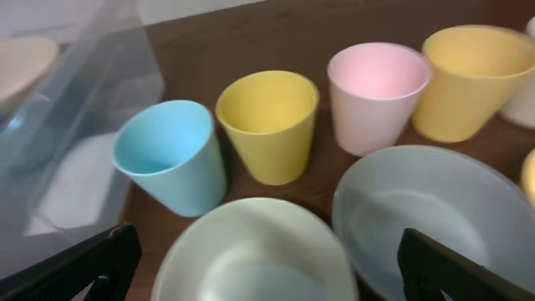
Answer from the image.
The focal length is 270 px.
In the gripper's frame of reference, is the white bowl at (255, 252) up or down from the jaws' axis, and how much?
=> Down by 9.2 centimeters
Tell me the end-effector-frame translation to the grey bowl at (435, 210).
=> Right by 13.6 centimeters, then down by 6.3 centimeters, then forward by 10.6 centimeters
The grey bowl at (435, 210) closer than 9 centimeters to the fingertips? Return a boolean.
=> False
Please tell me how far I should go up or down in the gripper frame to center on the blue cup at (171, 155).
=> Down by 3.8 centimeters
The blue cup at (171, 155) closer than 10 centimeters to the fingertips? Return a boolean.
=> False
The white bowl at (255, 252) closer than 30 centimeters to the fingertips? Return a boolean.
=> True
